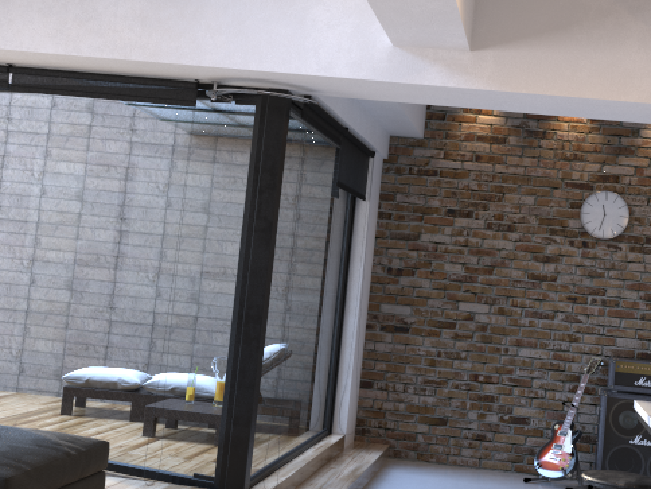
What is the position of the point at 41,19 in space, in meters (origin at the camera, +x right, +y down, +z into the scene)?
(-1.36, -1.08, 5.81)

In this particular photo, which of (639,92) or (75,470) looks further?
(639,92)

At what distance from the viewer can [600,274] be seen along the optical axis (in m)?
8.81

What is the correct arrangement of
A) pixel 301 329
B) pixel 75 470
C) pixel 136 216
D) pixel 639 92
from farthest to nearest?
pixel 301 329, pixel 136 216, pixel 639 92, pixel 75 470

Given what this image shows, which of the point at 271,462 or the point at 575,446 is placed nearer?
the point at 271,462

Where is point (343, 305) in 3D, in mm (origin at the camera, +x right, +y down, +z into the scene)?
(134, 436, 8644)

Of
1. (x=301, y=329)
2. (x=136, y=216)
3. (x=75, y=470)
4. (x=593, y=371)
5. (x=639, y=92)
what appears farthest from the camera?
(x=593, y=371)

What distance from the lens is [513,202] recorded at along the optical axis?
894 cm

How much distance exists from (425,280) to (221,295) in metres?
3.09

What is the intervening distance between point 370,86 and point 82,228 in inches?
75.8

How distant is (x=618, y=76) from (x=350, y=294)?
12.2 ft

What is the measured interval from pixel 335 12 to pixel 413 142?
3594 millimetres

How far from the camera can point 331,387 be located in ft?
28.2

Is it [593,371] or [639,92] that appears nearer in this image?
[639,92]

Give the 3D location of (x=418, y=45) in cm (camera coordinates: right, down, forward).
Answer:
(43, -91, 543)

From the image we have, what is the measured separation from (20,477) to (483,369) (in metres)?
5.15

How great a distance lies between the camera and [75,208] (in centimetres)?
669

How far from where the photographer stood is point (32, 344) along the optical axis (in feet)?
22.1

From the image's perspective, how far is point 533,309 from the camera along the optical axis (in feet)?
29.1

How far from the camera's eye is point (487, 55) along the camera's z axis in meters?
5.43

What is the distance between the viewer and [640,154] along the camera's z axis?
8788 millimetres

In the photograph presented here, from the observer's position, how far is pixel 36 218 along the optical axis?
22.3 feet

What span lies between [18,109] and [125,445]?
6.62 feet
